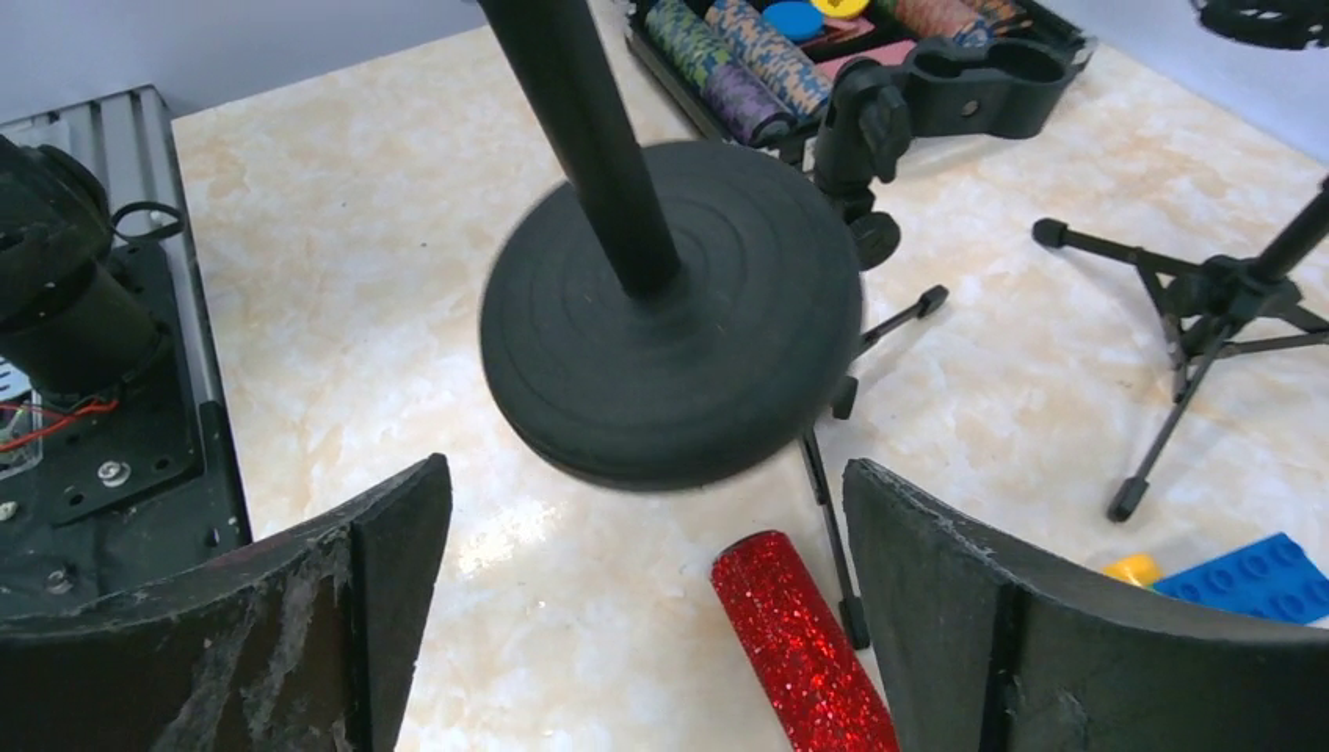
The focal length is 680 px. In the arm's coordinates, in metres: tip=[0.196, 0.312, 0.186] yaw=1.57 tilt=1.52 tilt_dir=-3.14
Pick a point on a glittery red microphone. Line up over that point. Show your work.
Glittery red microphone: pixel (814, 680)
Where the gripper would land: (662, 677)
Gap right in the image ≈ 0.059 m
Gap up in the image ≈ -0.010 m
Image right, in the arm's axes = (cos(yaw), sin(yaw)) = (cos(1.57), sin(1.57)) = (0.001, 1.000)
Image up, in the arm's axes = (-sin(yaw), cos(yaw)) = (-1.000, 0.001)
Move = gap right * image right + gap up * image up = 0.059 * (0.001, 1.000) + (-0.010) * (-1.000, 0.001) = (0.010, 0.059) m
Goal = tip + move = (0.196, 0.312) + (0.010, 0.059) = (0.206, 0.371) m
Distance to move = sqrt(0.010^2 + 0.059^2) = 0.060 m
Lined up to begin with (within 0.02 m)? 0.060 >= 0.02, so no
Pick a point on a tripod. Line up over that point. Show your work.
Tripod: pixel (1229, 290)
Where the gripper would land: (662, 677)
Gap right in the image ≈ 0.271 m
Gap up in the image ≈ 0.152 m
Image right, in the arm's axes = (cos(yaw), sin(yaw)) = (cos(1.57), sin(1.57)) = (0.001, 1.000)
Image up, in the arm's axes = (-sin(yaw), cos(yaw)) = (-1.000, 0.001)
Move = gap right * image right + gap up * image up = 0.271 * (0.001, 1.000) + 0.152 * (-1.000, 0.001) = (-0.152, 0.271) m
Goal = tip + move = (0.196, 0.312) + (-0.152, 0.271) = (0.044, 0.583) m
Distance to move = sqrt((-0.152)^2 + 0.271^2) = 0.311 m
Lined up to begin with (within 0.02 m)? 0.311 >= 0.02, so no
